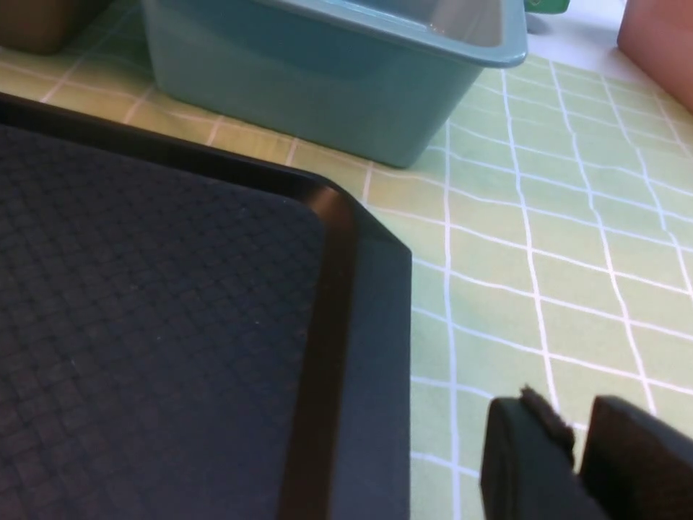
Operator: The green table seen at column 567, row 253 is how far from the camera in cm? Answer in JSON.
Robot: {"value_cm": 38.7}
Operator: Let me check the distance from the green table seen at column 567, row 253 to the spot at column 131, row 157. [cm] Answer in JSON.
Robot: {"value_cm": 25.2}
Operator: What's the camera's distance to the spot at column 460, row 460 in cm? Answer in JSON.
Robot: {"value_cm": 26.2}
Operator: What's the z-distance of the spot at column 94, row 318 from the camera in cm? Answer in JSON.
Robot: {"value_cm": 26.5}
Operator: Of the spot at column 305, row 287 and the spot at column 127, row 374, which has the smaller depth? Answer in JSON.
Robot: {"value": "spot at column 127, row 374"}
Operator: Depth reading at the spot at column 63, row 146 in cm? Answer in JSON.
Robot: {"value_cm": 34.0}
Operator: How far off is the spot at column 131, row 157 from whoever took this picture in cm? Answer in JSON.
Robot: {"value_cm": 34.7}
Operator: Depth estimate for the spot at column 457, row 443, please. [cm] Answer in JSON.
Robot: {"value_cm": 26.8}
